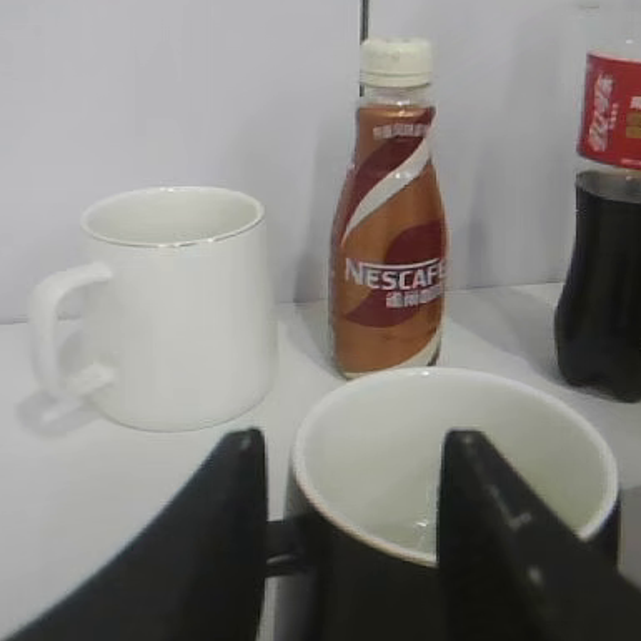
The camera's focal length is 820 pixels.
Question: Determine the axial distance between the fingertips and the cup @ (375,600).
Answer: 3.8 centimetres along the approach axis.

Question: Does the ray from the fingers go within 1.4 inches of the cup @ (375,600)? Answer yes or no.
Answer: No.

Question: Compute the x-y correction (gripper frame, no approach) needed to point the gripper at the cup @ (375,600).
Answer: Move the gripper 0.6 centimetres to the right and 5.2 centimetres down.

